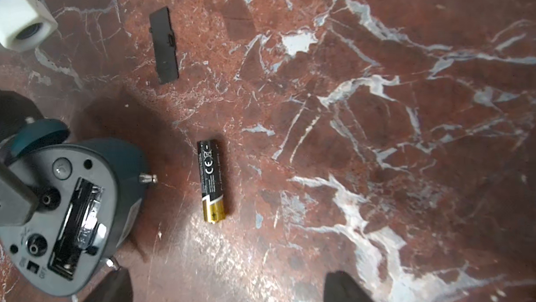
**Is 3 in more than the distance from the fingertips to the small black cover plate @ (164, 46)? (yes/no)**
No

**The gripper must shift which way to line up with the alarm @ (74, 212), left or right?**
Left

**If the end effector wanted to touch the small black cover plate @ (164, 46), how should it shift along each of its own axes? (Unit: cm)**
4.9 cm to the left, then 2.9 cm up, then 16.5 cm forward

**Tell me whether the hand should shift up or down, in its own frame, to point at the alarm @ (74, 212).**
Down

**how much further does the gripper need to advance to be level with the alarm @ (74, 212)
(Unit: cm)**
~6.8 cm

